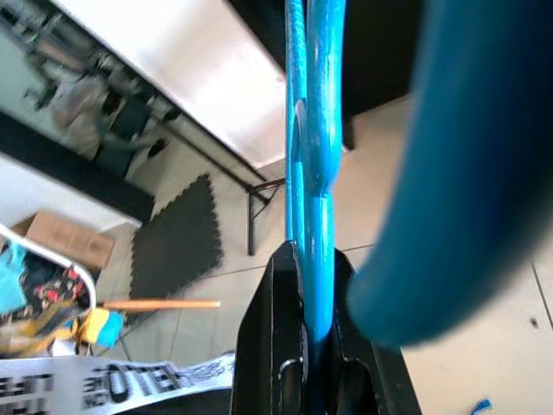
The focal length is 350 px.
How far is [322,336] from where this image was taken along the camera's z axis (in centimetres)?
6.8

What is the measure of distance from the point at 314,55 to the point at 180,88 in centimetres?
95.1

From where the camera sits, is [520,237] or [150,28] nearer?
[520,237]

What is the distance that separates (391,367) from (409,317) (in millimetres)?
12

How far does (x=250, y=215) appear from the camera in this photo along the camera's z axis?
1.13 metres

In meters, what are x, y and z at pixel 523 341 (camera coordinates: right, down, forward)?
(0.451, 0.258, 0.632)

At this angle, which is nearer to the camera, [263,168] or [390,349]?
[390,349]

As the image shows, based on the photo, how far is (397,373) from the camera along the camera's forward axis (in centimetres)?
6.5

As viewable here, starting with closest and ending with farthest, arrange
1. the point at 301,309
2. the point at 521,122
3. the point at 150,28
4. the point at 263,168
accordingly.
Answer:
the point at 521,122, the point at 301,309, the point at 150,28, the point at 263,168

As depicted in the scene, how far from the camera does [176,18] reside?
77.7 centimetres

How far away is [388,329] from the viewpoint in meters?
0.06

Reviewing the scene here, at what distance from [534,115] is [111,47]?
98.2 cm

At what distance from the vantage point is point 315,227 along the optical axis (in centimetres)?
6.6

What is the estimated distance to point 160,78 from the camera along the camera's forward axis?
35.92 inches

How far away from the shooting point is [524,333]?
2.086ft

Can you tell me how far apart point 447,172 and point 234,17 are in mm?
822

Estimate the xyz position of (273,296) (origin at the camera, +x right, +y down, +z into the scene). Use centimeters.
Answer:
(-0.1, 2.0, 7.4)

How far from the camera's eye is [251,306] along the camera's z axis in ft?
0.26

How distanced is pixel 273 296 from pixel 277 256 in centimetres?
1.8

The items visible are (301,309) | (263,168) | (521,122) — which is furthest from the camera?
(263,168)

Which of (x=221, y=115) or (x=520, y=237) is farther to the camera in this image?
(x=221, y=115)

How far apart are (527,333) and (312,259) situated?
76.3 centimetres

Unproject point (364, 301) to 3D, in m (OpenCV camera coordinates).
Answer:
(0.017, 0.019, 0.066)
